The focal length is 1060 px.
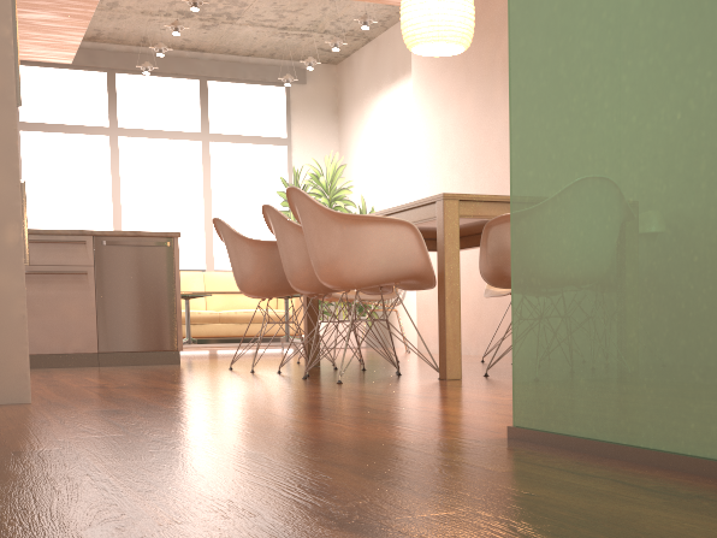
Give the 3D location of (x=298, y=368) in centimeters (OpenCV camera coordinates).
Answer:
(-35, 58, 622)

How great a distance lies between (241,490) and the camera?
160cm

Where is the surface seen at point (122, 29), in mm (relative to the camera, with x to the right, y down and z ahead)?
(-2463, -2480, 11912)

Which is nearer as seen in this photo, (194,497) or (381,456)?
(194,497)

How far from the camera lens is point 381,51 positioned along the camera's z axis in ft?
39.4

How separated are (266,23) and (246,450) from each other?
9.97 m

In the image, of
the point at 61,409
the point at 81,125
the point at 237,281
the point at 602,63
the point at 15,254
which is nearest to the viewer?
the point at 602,63

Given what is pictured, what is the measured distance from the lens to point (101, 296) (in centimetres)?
724

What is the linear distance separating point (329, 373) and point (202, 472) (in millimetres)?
3697

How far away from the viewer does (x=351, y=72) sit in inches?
508

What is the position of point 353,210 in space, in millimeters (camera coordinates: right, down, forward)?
(-54, -685, 12888)

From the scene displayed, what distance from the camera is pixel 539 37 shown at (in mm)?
2143

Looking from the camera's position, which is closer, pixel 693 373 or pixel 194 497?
pixel 194 497

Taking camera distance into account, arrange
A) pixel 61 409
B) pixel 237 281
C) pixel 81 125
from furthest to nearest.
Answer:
pixel 81 125
pixel 237 281
pixel 61 409

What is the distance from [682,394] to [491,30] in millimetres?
6620

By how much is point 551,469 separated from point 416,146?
7.68 metres

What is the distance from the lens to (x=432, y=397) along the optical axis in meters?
3.54

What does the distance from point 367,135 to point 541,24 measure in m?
10.3

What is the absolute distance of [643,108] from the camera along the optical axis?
181 centimetres

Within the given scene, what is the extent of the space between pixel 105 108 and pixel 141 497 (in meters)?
11.3

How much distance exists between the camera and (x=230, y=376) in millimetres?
5461

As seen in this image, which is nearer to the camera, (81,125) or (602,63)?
(602,63)

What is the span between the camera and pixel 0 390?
368cm
